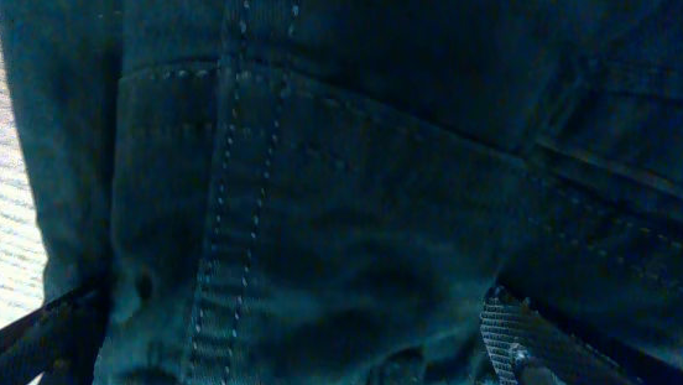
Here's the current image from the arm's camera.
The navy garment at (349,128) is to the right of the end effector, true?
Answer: Yes
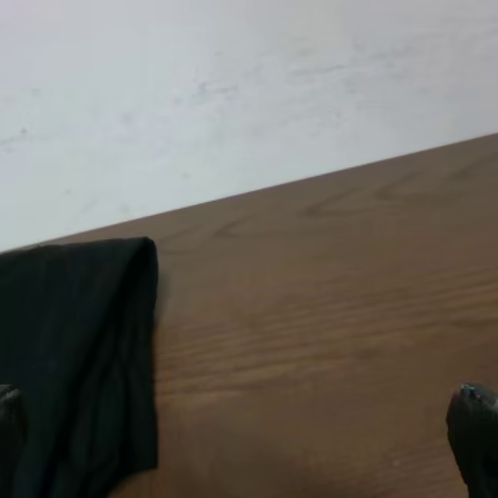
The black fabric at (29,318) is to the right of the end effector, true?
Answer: No
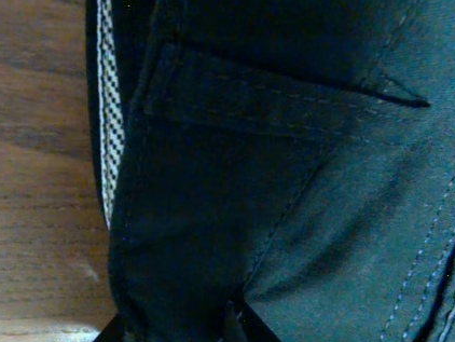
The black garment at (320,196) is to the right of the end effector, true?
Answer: Yes
